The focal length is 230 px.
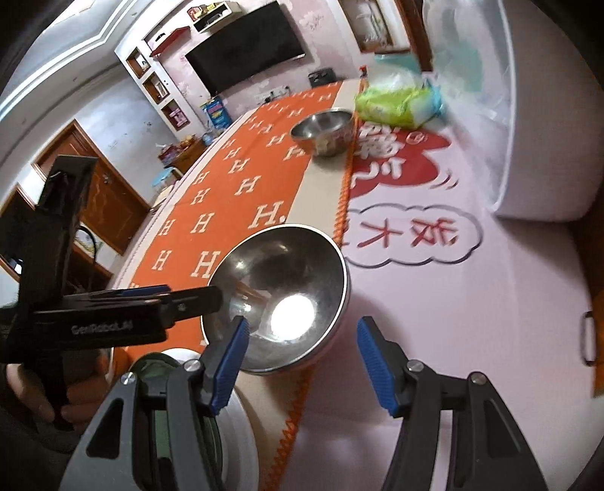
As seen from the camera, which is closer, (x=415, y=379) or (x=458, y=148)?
(x=415, y=379)

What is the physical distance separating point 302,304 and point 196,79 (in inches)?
106.49

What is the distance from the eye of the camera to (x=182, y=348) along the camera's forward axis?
0.818 ft

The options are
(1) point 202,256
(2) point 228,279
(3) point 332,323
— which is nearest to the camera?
(3) point 332,323

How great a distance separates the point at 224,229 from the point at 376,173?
246 mm

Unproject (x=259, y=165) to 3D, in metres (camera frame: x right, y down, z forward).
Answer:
(-0.088, -0.191, 0.437)

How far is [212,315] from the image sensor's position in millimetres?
176

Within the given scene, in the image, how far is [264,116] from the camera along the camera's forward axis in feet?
2.232

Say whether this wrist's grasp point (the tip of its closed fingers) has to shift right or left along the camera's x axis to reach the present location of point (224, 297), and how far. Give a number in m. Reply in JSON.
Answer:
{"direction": "left", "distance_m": 0.070}

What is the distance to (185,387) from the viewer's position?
6.3cm

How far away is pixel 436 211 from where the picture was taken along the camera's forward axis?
220 mm

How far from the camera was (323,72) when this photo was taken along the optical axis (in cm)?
138.7

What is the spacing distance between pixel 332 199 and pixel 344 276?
0.168 m

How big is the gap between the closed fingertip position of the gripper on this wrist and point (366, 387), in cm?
8.4

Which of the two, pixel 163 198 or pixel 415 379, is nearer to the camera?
pixel 415 379

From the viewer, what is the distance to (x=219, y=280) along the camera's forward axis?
19.5 centimetres

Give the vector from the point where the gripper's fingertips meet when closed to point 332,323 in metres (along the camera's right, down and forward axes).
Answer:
(0.016, 0.001, 0.004)

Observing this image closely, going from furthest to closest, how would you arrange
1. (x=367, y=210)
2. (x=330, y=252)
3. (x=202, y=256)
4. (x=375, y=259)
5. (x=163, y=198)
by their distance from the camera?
(x=163, y=198)
(x=202, y=256)
(x=367, y=210)
(x=375, y=259)
(x=330, y=252)

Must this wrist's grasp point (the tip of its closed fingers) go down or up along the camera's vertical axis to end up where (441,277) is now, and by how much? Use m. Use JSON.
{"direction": "up", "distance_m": 0.021}

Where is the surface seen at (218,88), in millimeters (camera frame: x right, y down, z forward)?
(-861, -1756, 1760)

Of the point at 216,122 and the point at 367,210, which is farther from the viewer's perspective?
the point at 216,122

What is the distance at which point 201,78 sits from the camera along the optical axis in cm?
166.0

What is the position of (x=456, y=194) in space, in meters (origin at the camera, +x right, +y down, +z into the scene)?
(0.181, -0.077, 0.222)

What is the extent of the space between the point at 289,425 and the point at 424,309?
5.91 inches

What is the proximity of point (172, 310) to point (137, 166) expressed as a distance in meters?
3.928

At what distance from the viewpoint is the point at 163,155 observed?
206.0cm

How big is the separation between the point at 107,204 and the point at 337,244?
3.720m
